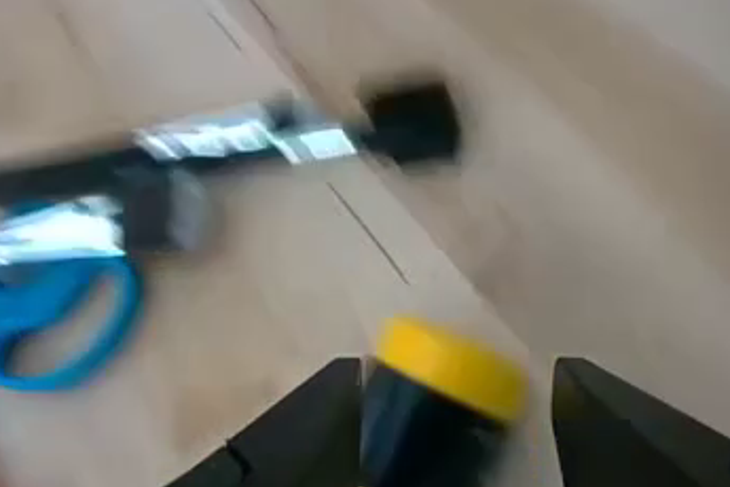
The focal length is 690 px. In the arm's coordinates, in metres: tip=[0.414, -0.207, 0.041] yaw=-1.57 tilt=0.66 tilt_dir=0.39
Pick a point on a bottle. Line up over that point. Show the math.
Bottle: pixel (426, 449)
Spot straight below the gripper: (492, 396)
Error right in the picture: about -0.013 m
Error up in the picture: about -0.010 m
Picture right, in the arm's axes = (cos(yaw), sin(yaw)) = (cos(-1.57), sin(-1.57)) = (0.001, -1.000)
Picture up, in the arm's axes = (-sin(yaw), cos(yaw)) = (1.000, 0.001)
Move = error right * picture right + error up * picture up = -0.013 * (0.001, -1.000) + (-0.010) * (1.000, 0.001) = (-0.010, 0.013) m
Goal = tip + move = (0.414, -0.207) + (-0.010, 0.013) = (0.404, -0.194) m
Length of the move = sqrt((-0.010)^2 + 0.013^2) = 0.016 m
Already lined up (within 0.02 m)? 0.016 < 0.02, so yes
